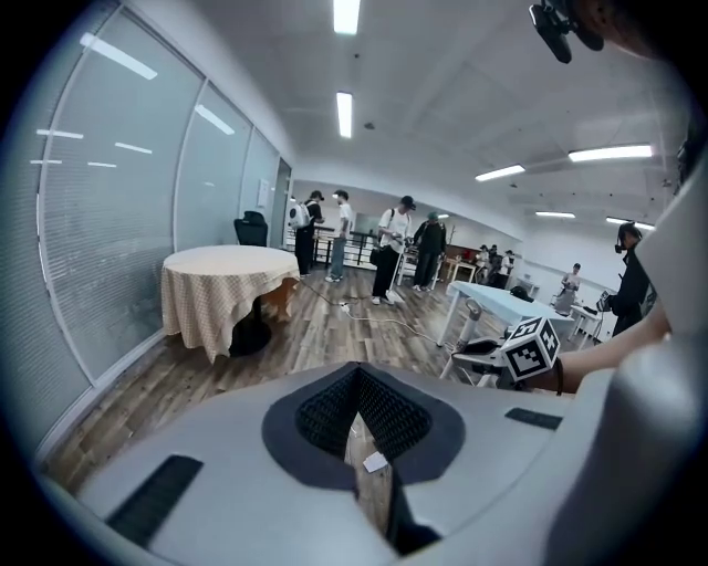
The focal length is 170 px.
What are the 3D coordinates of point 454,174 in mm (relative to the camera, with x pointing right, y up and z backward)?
(2702, 2956, -3789)

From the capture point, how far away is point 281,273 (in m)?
0.99

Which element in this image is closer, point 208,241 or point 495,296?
point 495,296

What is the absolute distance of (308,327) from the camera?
65.58 inches

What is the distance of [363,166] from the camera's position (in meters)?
3.74

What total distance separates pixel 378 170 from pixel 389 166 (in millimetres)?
312

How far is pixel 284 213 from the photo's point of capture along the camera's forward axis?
390.3cm

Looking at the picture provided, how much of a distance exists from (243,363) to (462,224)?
19.568ft

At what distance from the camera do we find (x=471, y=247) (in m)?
4.84

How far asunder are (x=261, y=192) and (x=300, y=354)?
2673mm

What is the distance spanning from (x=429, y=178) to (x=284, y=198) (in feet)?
12.50

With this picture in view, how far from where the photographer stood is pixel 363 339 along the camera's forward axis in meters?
1.64

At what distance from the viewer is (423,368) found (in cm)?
133.7

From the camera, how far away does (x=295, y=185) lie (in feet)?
13.15

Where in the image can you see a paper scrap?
[376, 462]

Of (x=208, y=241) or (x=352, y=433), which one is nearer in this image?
(x=352, y=433)

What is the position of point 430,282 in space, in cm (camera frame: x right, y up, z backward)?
(183.7, -5.0, -393.0)

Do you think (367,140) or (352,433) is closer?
(352,433)
